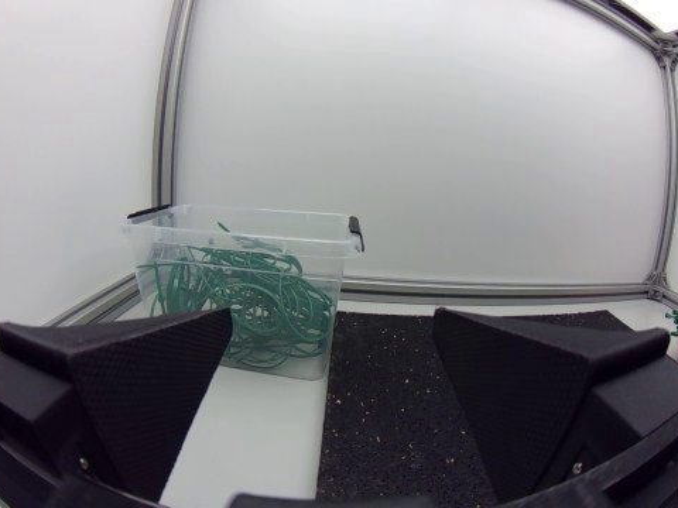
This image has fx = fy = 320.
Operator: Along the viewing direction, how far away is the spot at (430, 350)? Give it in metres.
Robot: 0.418 m
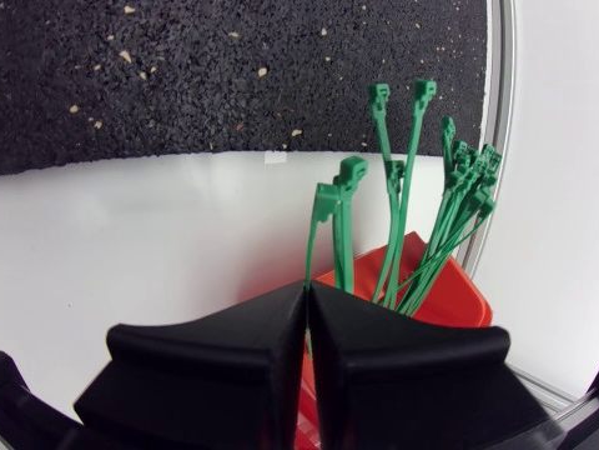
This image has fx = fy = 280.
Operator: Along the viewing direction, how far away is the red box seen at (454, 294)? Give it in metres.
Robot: 0.180 m
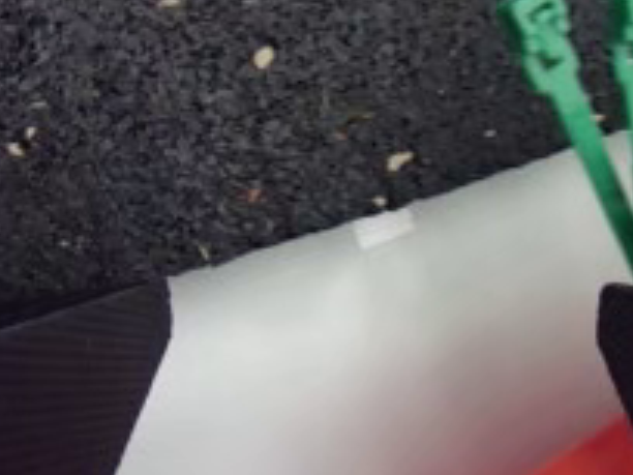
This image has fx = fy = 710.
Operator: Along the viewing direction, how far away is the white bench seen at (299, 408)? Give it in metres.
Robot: 0.167 m
